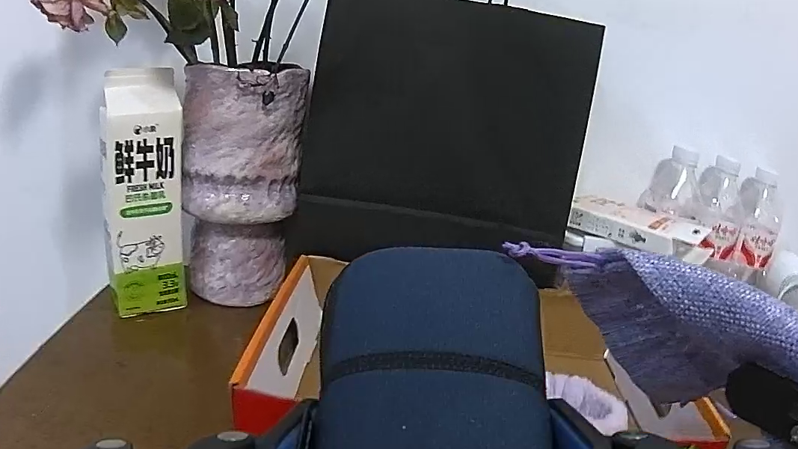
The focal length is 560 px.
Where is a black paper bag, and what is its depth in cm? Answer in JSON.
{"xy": [453, 126], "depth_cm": 49.0}
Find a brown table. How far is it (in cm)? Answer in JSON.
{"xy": [64, 373], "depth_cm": 38.6}
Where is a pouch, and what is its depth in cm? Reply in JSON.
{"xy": [722, 328], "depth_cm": 16.0}
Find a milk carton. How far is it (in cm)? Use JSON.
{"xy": [143, 193], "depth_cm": 45.7}
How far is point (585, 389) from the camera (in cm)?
38.3
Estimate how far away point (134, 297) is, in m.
0.485
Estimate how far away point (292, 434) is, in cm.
12.0
